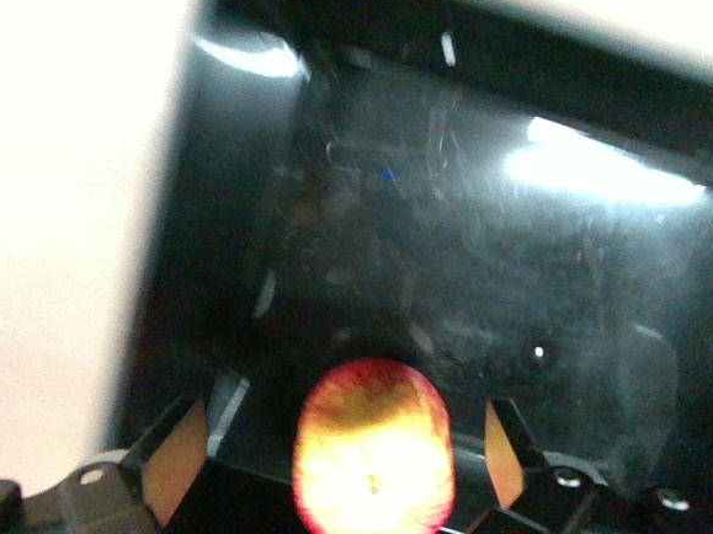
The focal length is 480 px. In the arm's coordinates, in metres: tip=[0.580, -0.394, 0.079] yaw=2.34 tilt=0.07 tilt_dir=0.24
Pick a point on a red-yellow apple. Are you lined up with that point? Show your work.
Red-yellow apple: pixel (374, 446)
Where the gripper would land: (356, 369)
Error right in the picture ≈ 0.009 m
Error up in the picture ≈ -0.018 m
Picture right, in the arm's axes = (cos(yaw), sin(yaw)) = (cos(2.34), sin(2.34)) = (-0.696, 0.718)
Picture up, in the arm's axes = (-sin(yaw), cos(yaw)) = (-0.718, -0.696)
Move = error right · picture right + error up · picture up = 0.009 · (-0.696, 0.718) + (-0.018) · (-0.718, -0.696) = (0.007, 0.019) m
New position = tip + move = (0.580, -0.394) + (0.007, 0.019) = (0.587, -0.375) m
Length of the move = √(0.007² + 0.019²) = 0.02025 m
Lined up (within 0.02 m)? 0.02025 ≥ 0.02, so no
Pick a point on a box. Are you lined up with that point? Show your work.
Box: pixel (471, 251)
Where the gripper would land: (356, 369)
Error right in the picture ≈ 0.054 m
Error up in the picture ≈ 0.046 m
Picture right, in the arm's axes = (cos(yaw), sin(yaw)) = (cos(2.34), sin(2.34)) = (-0.696, 0.718)
Picture up, in the arm's axes = (-sin(yaw), cos(yaw)) = (-0.718, -0.696)
Move = error right · picture right + error up · picture up = 0.054 · (-0.696, 0.718) + 0.046 · (-0.718, -0.696) = (-0.071, 0.007) m
New position = tip + move = (0.580, -0.394) + (-0.071, 0.007) = (0.509, -0.387) m
Length of the move = √((-0.071)² + 0.007²) = 0.071 m
Lined up (within 0.02 m)? 0.071 ≥ 0.02, so no
